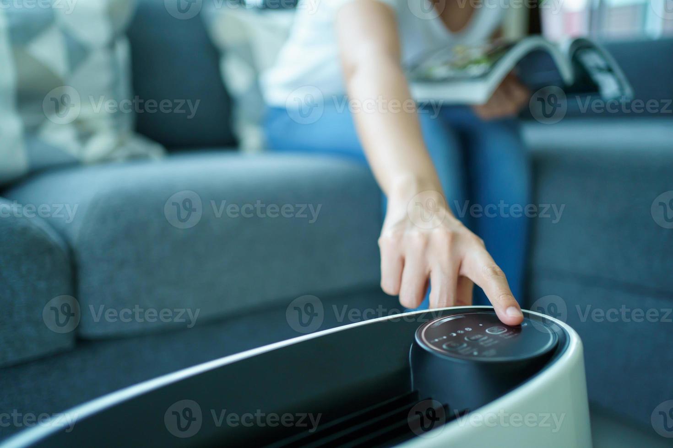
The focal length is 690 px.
Could you estimate how far the blue jeans at (457, 162) is from the camera?
1.146 m
Could you estimate how far the open magazine at (530, 64) is from the camera?
1.176 m
Could you estimate how far the white pillow at (247, 61) is from the camera?
1.628 m
